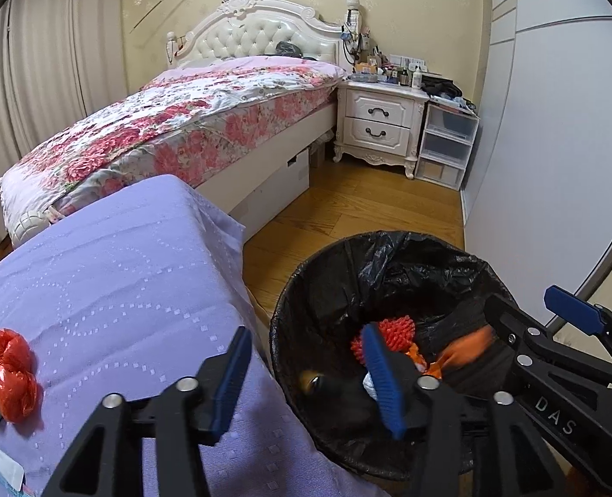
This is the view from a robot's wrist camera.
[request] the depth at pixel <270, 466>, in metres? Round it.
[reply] around 0.09 metres
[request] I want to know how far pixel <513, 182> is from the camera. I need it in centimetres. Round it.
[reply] around 64 centimetres
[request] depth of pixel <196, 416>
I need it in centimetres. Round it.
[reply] around 6 centimetres
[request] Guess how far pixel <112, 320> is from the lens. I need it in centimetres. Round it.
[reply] around 14 centimetres
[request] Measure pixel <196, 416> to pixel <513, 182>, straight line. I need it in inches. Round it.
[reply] around 37 inches
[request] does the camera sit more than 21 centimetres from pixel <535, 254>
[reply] yes
